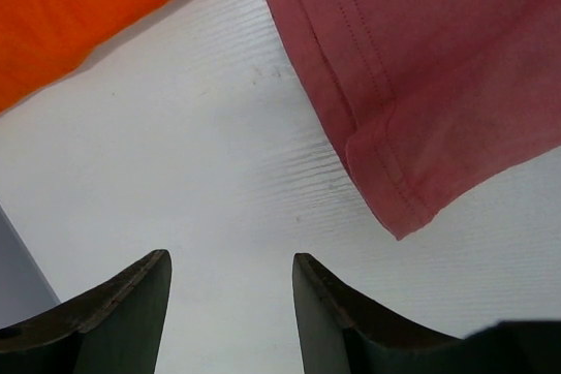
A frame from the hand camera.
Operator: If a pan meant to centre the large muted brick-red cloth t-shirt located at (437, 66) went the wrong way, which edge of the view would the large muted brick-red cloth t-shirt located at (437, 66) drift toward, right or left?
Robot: right
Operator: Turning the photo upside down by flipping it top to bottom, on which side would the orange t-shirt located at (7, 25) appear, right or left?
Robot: left
